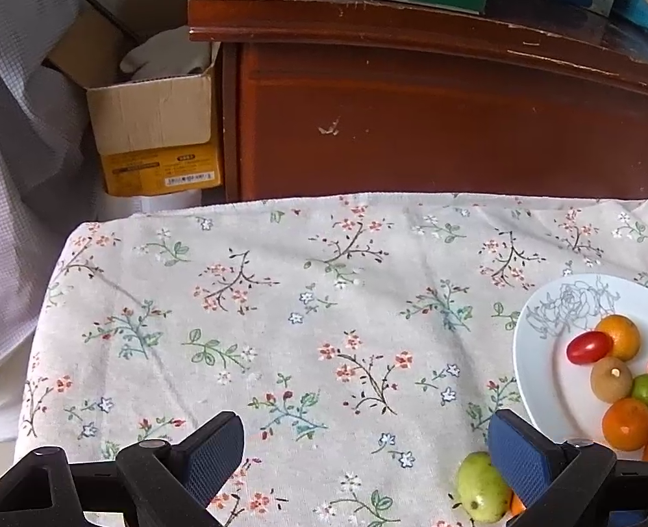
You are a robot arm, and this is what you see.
From the lens, the spot at column 123, row 52 is about 57 centimeters away.
From where the picture was taken, the spot at column 320, row 427 is about 24 centimeters away.
The distance of the spot at column 123, row 52 from the spot at column 340, row 208 is about 43 centimeters.
